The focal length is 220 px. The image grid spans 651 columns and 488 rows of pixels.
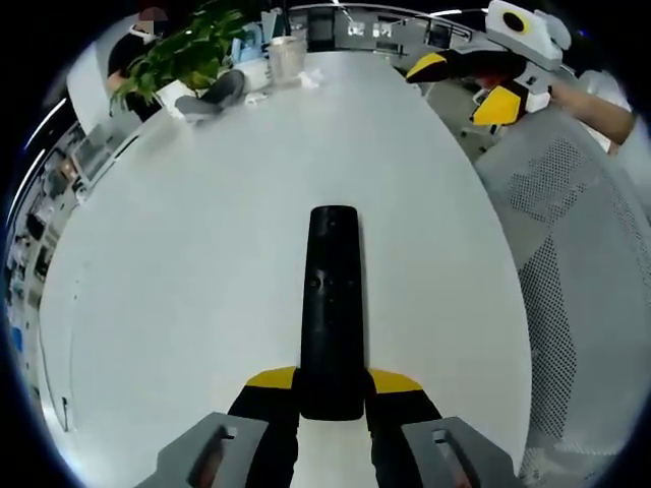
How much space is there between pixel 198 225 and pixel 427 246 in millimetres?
217

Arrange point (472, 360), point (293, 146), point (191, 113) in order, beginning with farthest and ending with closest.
point (191, 113)
point (293, 146)
point (472, 360)

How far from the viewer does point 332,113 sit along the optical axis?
28.1 cm

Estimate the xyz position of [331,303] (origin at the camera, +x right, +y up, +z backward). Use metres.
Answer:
(-0.004, -0.022, -0.124)

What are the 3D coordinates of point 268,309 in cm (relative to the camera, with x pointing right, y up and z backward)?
(-5.0, -3.2, -14.5)

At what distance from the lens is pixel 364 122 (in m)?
0.264

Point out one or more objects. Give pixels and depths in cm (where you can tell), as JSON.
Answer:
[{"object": "potted plant", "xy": [178, 56]}, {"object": "white table", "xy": [183, 264], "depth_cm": 16.3}, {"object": "black remote", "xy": [332, 305], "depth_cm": 12.3}]

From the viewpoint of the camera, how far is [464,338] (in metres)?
0.131

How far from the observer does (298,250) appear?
166 mm

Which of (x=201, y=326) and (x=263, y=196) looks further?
(x=263, y=196)

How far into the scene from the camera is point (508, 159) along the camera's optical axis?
0.558 feet

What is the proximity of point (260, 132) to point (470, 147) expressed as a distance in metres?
2.024

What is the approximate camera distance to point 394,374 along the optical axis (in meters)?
0.095

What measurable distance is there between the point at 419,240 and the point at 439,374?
0.349ft

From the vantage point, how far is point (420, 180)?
0.203m

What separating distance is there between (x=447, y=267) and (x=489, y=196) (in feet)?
0.436

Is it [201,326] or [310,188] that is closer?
[201,326]

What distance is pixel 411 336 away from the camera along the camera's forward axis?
0.443 feet
